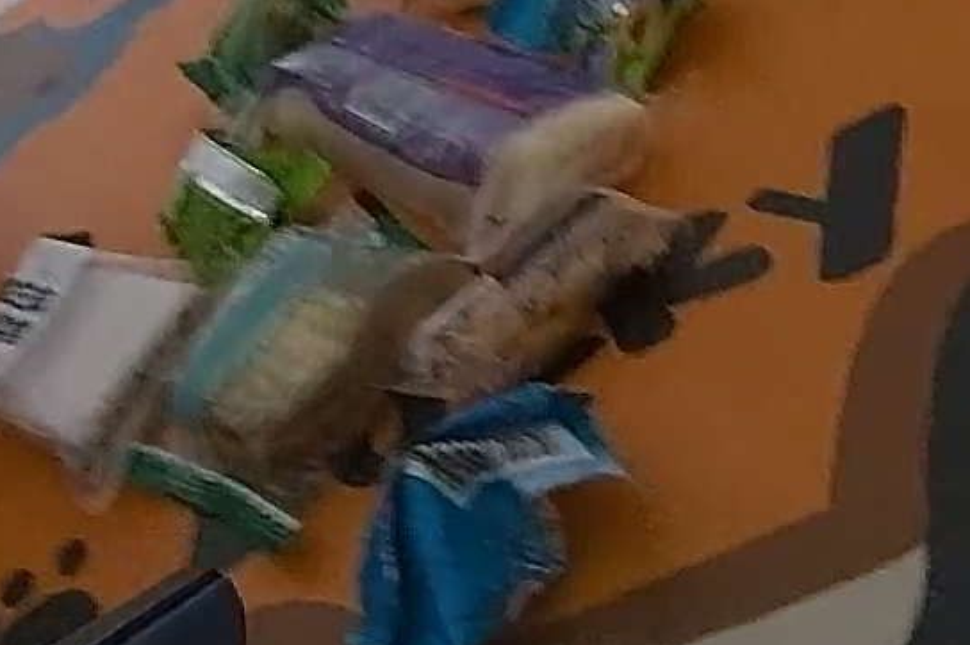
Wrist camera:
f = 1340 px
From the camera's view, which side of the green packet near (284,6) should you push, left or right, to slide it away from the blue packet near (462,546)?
right
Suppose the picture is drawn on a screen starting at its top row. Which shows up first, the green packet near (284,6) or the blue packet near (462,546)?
the green packet
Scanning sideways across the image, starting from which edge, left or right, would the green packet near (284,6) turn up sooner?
left
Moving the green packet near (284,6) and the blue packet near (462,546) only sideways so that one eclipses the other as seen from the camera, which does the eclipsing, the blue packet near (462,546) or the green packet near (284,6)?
the blue packet
